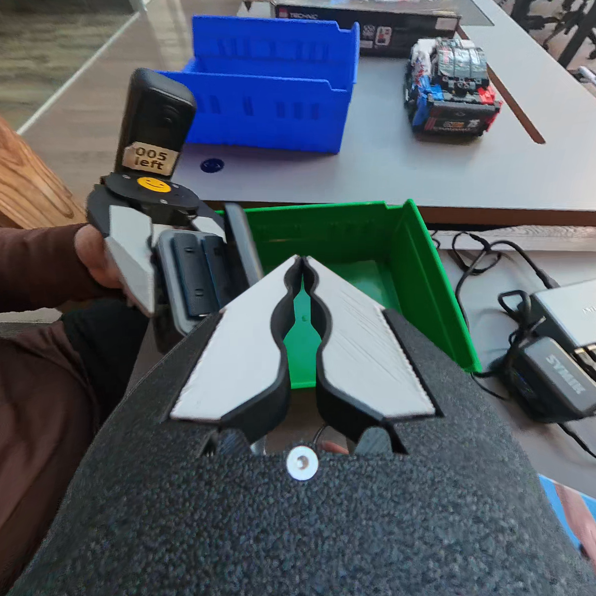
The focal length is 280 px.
In terms of depth, which comes first from the camera: pixel (588,527) or pixel (285,573)?

pixel (285,573)

Out of pixel (306,107) and pixel (502,73), which one is the farther away?

pixel (502,73)

Please determine how far apart pixel (285,573) and pixel (161,44) are. (Unit: inches) Leave out the unit.

146.5

Depth to pixel (161,44), please. (Unit: inches) Leave out the unit.

99.7

Give me the range from the camera to pixel (338,41). (Unit: inches) Leave out the unit.

17.5

How far is pixel (335,130) from where the picture was taken, in inches? Leave out the unit.

15.2

Measure pixel (588,527) to pixel (335,130), straight line. (Unit: inches) Leave out the unit.

17.7

